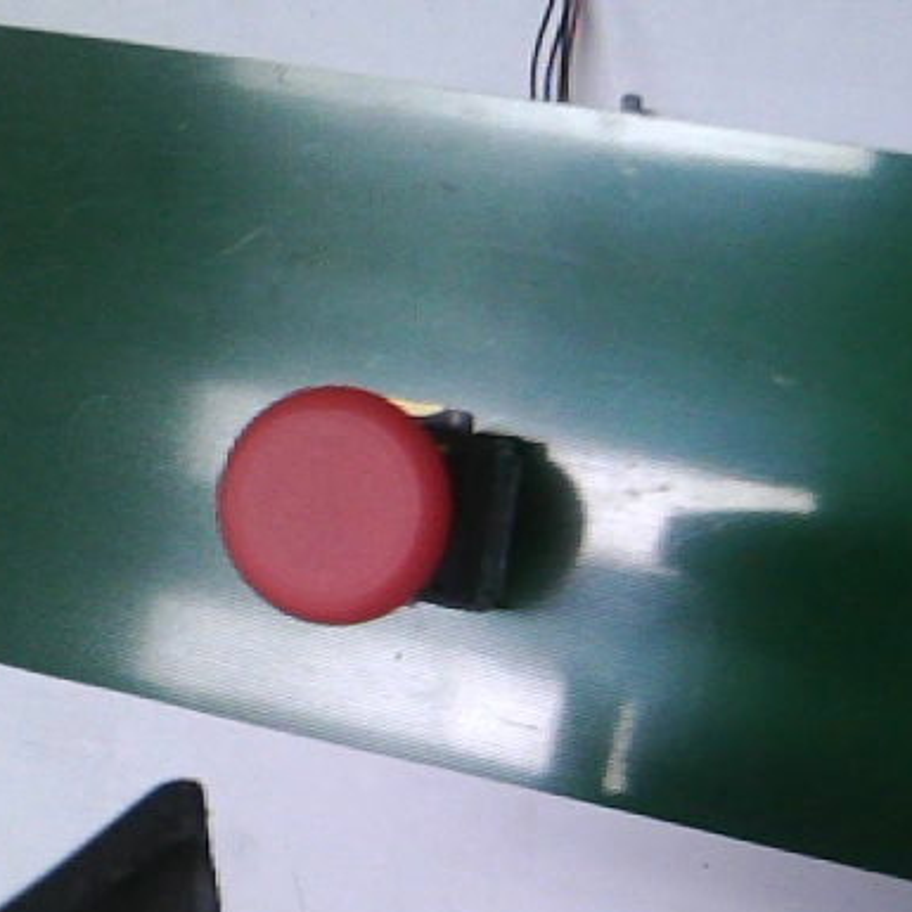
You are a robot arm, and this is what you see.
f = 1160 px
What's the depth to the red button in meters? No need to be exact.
The camera is separated from the red button by 0.18 metres.

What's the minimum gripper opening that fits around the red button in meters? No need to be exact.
The physical width of the red button comes out to 0.04 metres.

